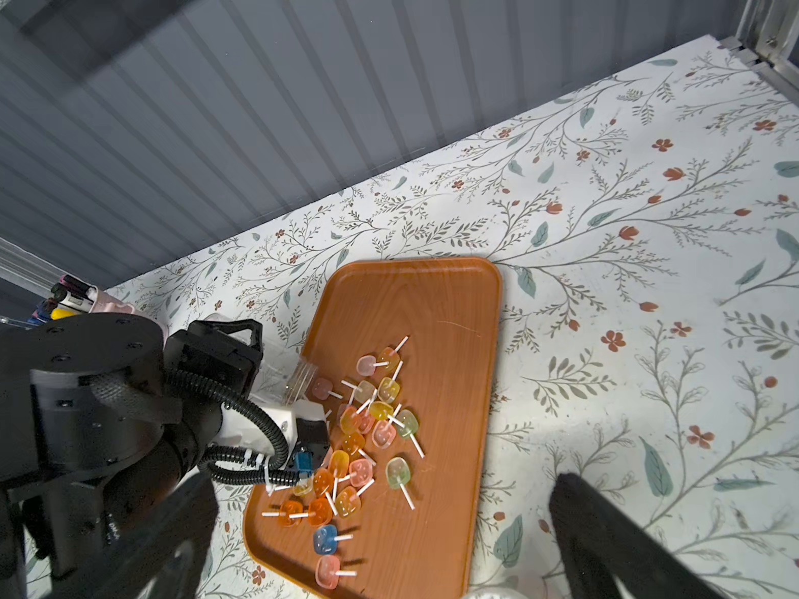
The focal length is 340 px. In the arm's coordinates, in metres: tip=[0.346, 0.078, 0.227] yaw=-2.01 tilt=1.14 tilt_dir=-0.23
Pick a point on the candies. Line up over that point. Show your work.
Candies: at (385, 435)
Going straight down, the gripper lands at: (506, 542)
Gap right in the image ≈ -0.095 m
Gap up in the image ≈ 0.079 m
Image right, in the arm's axes = (cos(yaw), sin(yaw)) = (cos(-2.01), sin(-2.01)) = (-0.425, -0.905)
Image up, in the arm's axes = (-sin(yaw), cos(yaw)) = (0.905, -0.425)
Move = gap right × image right + gap up × image up = -0.095 × (-0.425, -0.905) + 0.079 × (0.905, -0.425) = (0.112, 0.052) m
New position = tip + move = (0.346, 0.078) + (0.112, 0.052) = (0.458, 0.130) m
Distance to move = √(0.112² + 0.052²) = 0.123 m
Lined up before moving (within 0.02 m)? 0.123 ≥ 0.02, so no
